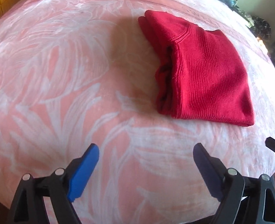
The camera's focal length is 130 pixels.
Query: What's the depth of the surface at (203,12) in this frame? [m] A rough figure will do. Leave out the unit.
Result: 0.41
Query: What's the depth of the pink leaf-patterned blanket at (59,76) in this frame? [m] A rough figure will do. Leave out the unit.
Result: 0.16
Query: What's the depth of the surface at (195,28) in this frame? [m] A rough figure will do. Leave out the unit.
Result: 0.20
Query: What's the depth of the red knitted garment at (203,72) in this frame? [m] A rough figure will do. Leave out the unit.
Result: 0.17
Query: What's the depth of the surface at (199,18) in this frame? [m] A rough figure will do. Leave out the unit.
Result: 0.35
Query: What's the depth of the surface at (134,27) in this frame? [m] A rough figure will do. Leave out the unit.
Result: 0.24
